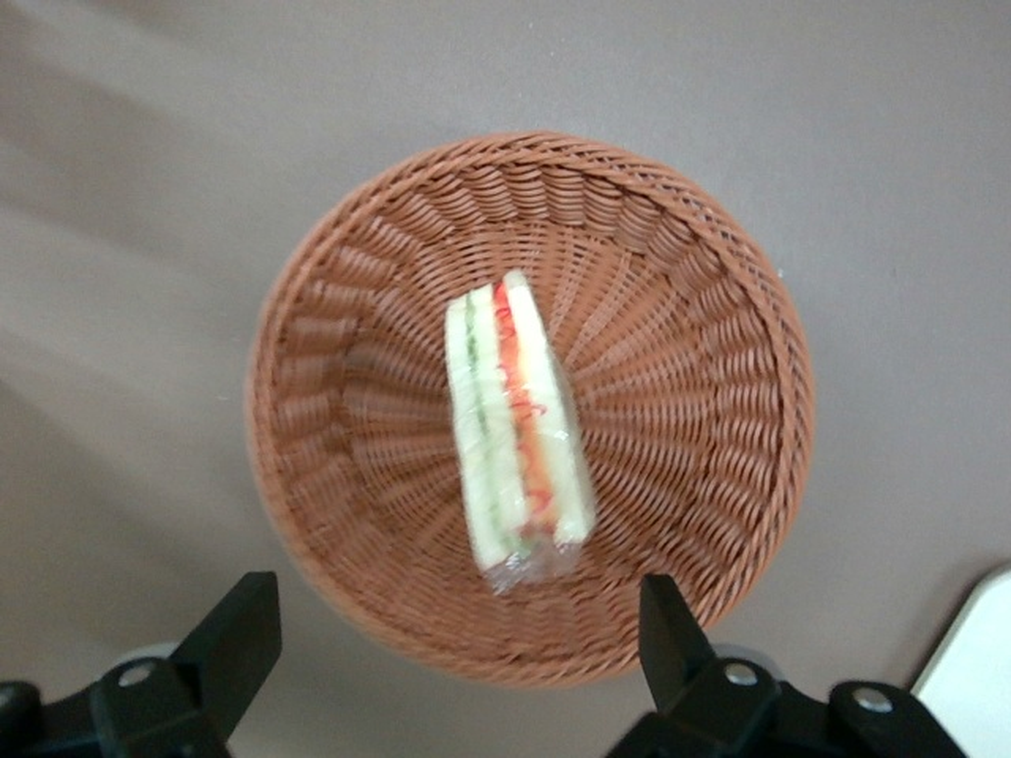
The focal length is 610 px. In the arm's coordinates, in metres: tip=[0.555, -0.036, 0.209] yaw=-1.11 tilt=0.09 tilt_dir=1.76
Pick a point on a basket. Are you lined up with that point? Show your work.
Basket: pixel (316, 316)
Spot straight below the gripper: (500, 476)
Offset right in the image ≈ -0.108 m
Offset up in the image ≈ 0.067 m
Image right, in the arm's axes = (cos(yaw), sin(yaw)) = (cos(-1.11), sin(-1.11)) = (0.445, -0.896)
Image up, in the arm's axes = (-sin(yaw), cos(yaw)) = (0.896, 0.445)
Move = offset right · image right + offset up · image up = -0.108 · (0.445, -0.896) + 0.067 · (0.896, 0.445) = (0.012, 0.127) m
New position = tip + move = (0.555, -0.036) + (0.012, 0.127) = (0.567, 0.091) m
Distance to move = √(0.012² + 0.127²) = 0.128 m
Lined up (within 0.02 m)? 0.128 ≥ 0.02, so no
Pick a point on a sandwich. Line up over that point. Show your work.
Sandwich: pixel (515, 435)
Spot straight below the gripper: (500, 476)
Offset right in the image ≈ 0.005 m
Offset up in the image ≈ 0.015 m
Image right, in the arm's axes = (cos(yaw), sin(yaw)) = (cos(-1.11), sin(-1.11)) = (0.445, -0.896)
Image up, in the arm's axes = (-sin(yaw), cos(yaw)) = (0.896, 0.445)
Move = offset right · image right + offset up · image up = 0.005 · (0.445, -0.896) + 0.015 · (0.896, 0.445) = (0.016, 0.002) m
New position = tip + move = (0.555, -0.036) + (0.016, 0.002) = (0.571, -0.034) m
Distance to move = √(0.016² + 0.002²) = 0.016 m
Already lined up (within 0.02 m)? 0.016 < 0.02, so yes
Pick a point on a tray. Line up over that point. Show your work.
Tray: pixel (975, 678)
Spot straight below the gripper: (500, 476)
Offset right in the image ≈ 0.279 m
Offset up in the image ≈ -0.160 m
Image right, in the arm's axes = (cos(yaw), sin(yaw)) = (cos(-1.11), sin(-1.11)) = (0.445, -0.896)
Image up, in the arm's axes = (-sin(yaw), cos(yaw)) = (0.896, 0.445)
Move = offset right · image right + offset up · image up = 0.279 · (0.445, -0.896) + (-0.160) · (0.896, 0.445) = (-0.019, -0.321) m
New position = tip + move = (0.555, -0.036) + (-0.019, -0.321) = (0.536, -0.357) m
Distance to move = √((-0.019)² + (-0.321)²) = 0.322 m
Already lined up (within 0.02 m)? 0.322 ≥ 0.02, so no
